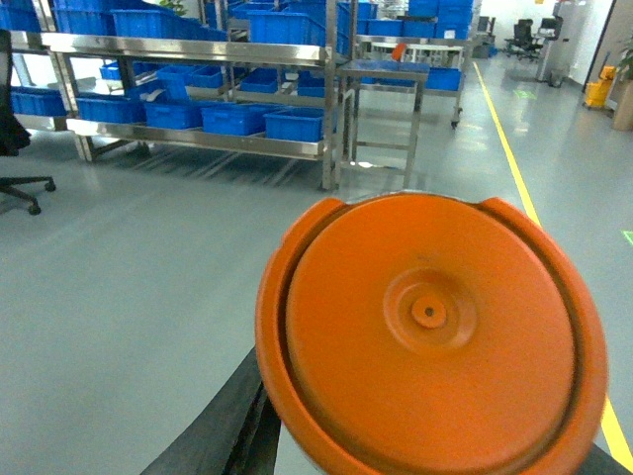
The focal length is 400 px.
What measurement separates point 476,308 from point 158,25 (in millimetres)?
2756

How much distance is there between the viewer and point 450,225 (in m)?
0.069

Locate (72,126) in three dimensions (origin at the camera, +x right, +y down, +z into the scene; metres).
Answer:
(-1.756, -0.845, 2.762)

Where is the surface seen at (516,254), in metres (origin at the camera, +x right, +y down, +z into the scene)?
(0.033, 0.001, 0.069)

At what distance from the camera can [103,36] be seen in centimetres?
238.0

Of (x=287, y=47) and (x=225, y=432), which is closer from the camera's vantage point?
(x=225, y=432)

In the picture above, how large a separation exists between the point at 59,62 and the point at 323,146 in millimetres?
1839

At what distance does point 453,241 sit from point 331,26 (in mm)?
2409

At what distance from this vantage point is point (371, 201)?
0.073m

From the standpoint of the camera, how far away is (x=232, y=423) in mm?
66

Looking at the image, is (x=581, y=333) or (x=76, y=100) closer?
(x=581, y=333)

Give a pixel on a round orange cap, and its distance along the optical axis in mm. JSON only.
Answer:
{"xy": [430, 332], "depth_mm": 68}

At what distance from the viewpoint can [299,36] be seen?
2122mm

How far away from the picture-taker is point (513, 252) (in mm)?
69

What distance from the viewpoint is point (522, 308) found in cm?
6.8

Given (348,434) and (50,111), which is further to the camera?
(50,111)

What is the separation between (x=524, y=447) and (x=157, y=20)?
9.095ft

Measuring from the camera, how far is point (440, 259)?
0.226ft
